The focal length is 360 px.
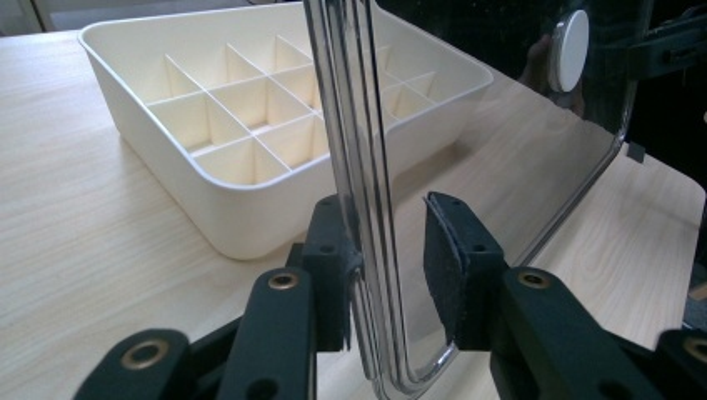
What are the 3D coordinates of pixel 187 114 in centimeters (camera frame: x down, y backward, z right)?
(-6.5, -27.3, -12.5)

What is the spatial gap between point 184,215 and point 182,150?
0.265 ft

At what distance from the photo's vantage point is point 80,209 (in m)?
0.24

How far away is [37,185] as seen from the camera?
24.2cm

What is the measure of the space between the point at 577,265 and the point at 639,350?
0.28 meters

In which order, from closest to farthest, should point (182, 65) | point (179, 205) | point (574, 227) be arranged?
point (179, 205), point (182, 65), point (574, 227)

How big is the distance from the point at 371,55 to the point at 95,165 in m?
0.27

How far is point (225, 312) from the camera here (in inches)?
8.33

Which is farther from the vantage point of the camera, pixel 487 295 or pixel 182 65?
pixel 182 65

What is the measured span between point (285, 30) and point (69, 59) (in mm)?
210

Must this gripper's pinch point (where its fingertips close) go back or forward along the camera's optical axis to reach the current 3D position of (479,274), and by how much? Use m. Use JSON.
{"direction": "back", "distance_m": 0.037}

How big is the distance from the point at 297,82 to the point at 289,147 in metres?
0.09

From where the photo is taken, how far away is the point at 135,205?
0.814 feet

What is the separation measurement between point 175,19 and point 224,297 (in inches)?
8.91

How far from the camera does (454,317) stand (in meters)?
0.08

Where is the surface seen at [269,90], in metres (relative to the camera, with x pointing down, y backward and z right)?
(-0.094, -0.311, -0.071)

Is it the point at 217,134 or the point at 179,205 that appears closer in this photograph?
the point at 179,205

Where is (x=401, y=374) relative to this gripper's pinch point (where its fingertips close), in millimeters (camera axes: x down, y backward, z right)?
(39, 18, 2)

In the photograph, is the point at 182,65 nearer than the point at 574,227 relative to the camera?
Yes

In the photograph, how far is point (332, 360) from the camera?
20.6 cm

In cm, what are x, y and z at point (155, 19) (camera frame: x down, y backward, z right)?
(-14.0, -27.8, -15.2)

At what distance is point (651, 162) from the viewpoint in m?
0.46

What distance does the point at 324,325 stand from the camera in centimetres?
7.8

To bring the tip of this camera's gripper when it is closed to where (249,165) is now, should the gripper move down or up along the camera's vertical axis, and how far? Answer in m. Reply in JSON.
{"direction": "up", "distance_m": 0.031}

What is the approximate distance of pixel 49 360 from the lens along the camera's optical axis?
177 millimetres

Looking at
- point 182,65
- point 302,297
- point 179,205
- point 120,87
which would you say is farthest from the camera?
point 182,65

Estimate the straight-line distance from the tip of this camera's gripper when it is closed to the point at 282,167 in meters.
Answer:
0.14
